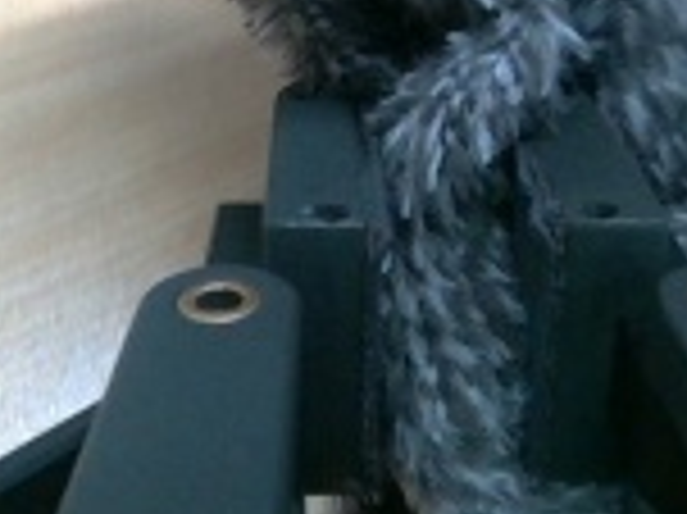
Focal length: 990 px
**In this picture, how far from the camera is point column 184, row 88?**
7.2 inches

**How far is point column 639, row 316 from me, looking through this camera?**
3.2 inches

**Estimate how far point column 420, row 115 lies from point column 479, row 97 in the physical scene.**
0.2 inches

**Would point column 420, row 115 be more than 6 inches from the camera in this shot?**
no

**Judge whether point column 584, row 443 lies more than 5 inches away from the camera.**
no

